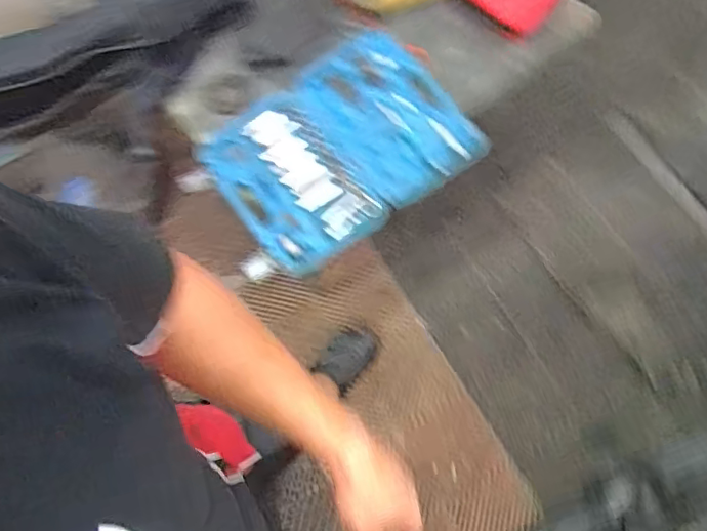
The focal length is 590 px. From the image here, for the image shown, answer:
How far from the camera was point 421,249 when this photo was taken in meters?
1.60

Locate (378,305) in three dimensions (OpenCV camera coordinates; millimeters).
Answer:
(66, 107, 1559)

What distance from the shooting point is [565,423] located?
1407mm

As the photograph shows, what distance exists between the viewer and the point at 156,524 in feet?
1.06

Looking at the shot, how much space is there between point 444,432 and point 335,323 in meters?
0.38

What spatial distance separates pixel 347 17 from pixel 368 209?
36.2cm

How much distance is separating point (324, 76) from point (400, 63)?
0.13m

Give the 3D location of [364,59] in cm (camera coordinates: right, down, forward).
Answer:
(1.8, -34.8, 100.0)

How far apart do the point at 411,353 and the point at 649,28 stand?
1.25 meters

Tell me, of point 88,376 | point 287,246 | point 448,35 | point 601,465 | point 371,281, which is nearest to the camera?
point 88,376

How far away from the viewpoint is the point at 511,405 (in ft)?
4.77

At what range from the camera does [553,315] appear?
5.125 ft

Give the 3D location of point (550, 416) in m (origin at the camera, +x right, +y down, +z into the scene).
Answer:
(0.477, 0.366, 1.425)

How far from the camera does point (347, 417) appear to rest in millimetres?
546

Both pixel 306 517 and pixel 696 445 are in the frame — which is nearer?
pixel 696 445

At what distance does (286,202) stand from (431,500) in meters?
0.83

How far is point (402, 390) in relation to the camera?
1.49 metres

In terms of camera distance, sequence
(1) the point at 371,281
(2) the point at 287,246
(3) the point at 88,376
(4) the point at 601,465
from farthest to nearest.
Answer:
(1) the point at 371,281
(4) the point at 601,465
(2) the point at 287,246
(3) the point at 88,376

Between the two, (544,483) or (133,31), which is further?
(544,483)

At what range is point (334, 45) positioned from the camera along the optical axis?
101.1 cm

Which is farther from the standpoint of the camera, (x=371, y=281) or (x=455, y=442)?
(x=371, y=281)

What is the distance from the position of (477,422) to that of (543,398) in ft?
0.57

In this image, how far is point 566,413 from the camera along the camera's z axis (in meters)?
1.42
